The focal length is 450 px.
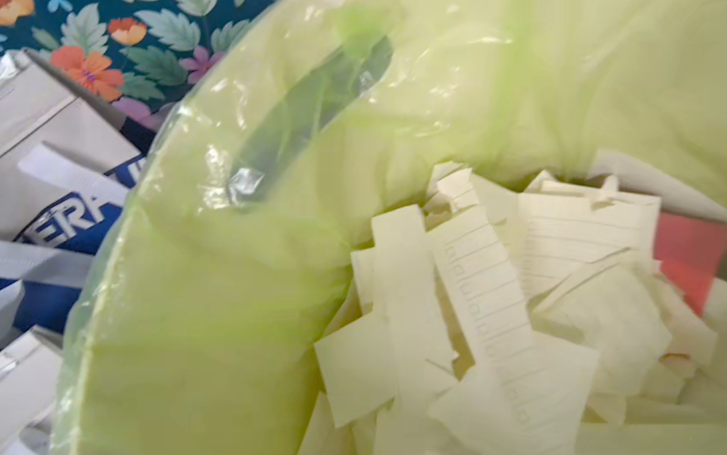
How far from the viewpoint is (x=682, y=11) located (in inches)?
5.63

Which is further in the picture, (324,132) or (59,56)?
(59,56)

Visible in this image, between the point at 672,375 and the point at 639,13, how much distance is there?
144mm

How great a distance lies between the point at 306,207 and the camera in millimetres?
202

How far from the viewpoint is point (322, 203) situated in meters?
0.212

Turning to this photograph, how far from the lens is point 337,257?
0.796ft

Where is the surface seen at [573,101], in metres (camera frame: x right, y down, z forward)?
(0.085, -0.047, 0.185)

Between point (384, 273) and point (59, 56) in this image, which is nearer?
point (384, 273)

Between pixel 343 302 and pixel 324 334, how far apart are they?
21 millimetres

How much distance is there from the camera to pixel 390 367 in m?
0.228

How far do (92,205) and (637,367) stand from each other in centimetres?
35.0

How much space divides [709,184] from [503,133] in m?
0.093

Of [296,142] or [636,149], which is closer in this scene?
[296,142]

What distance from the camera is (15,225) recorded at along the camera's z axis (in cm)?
30.4

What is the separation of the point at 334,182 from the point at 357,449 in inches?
4.85

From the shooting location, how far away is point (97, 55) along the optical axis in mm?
540

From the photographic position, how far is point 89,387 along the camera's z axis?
0.128 metres

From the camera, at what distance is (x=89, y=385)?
128 mm

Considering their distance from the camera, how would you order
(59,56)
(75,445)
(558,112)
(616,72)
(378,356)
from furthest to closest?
(59,56)
(378,356)
(558,112)
(616,72)
(75,445)

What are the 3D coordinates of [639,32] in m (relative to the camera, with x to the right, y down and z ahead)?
(0.092, -0.060, 0.153)

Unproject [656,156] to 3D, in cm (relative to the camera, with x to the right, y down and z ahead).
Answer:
(13.0, -2.9, 20.3)

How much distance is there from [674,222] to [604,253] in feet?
0.110

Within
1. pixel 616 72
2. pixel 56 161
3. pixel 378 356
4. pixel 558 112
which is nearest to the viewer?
pixel 616 72
